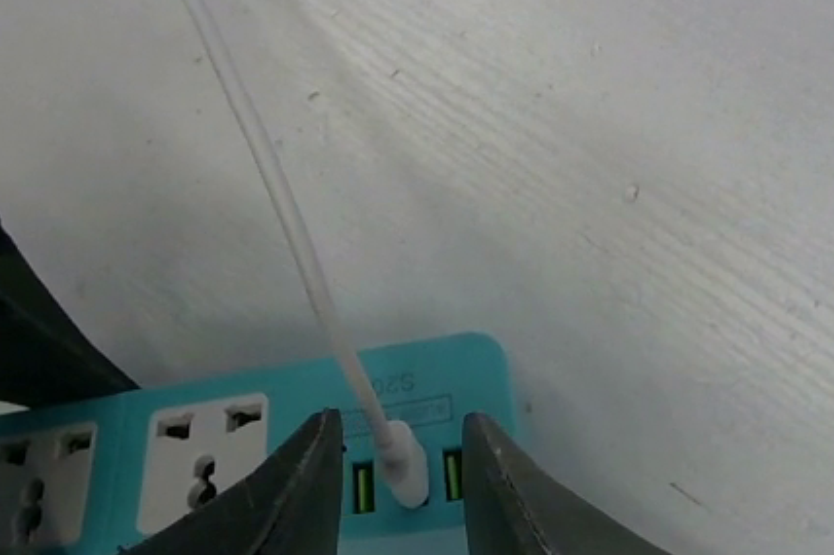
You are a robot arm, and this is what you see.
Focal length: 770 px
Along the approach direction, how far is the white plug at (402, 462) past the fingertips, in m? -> Still 0.010 metres.
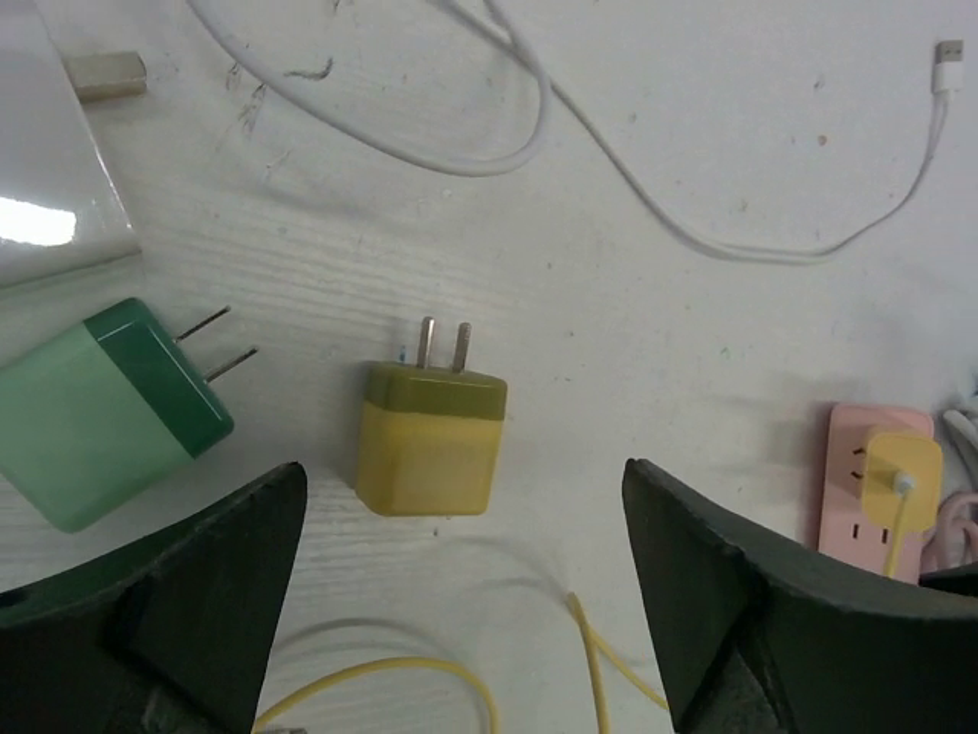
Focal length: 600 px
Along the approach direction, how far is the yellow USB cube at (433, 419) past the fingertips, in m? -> Still 0.027 metres.
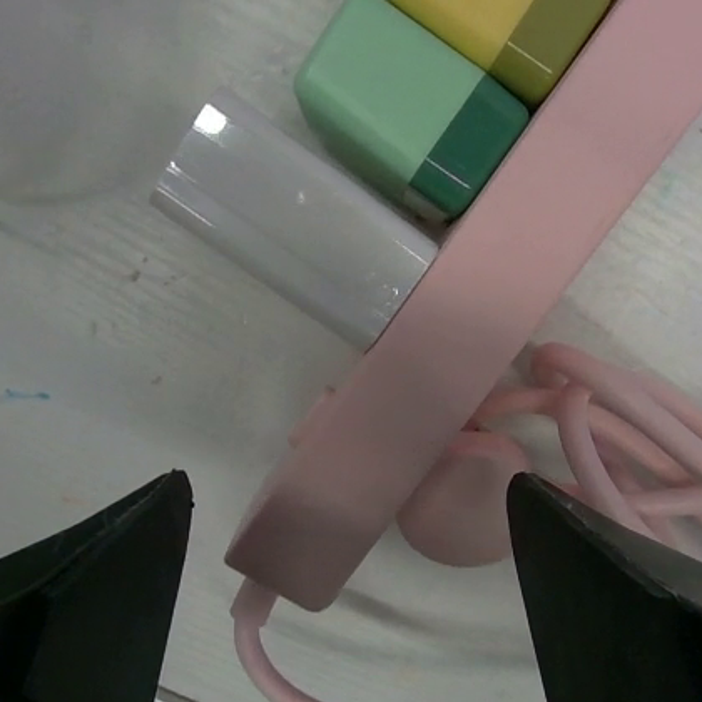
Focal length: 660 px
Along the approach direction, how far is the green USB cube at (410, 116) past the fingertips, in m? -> Still 0.049 metres.
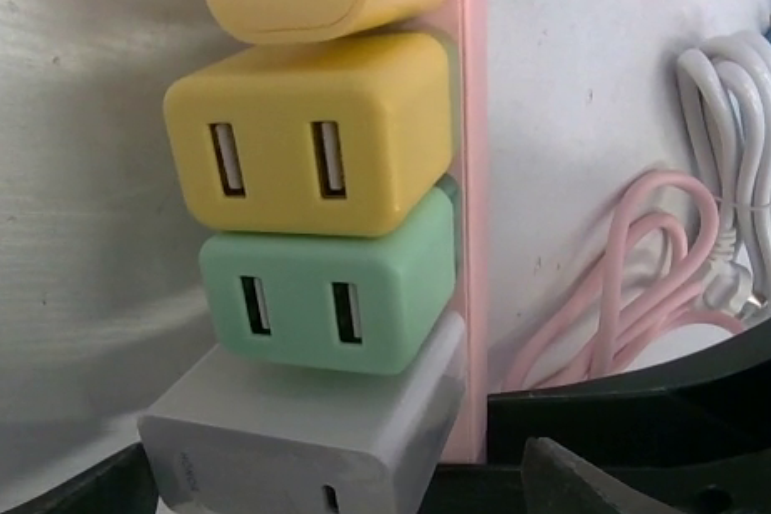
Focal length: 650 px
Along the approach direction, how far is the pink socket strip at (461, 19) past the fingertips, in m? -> Still 0.042 metres.
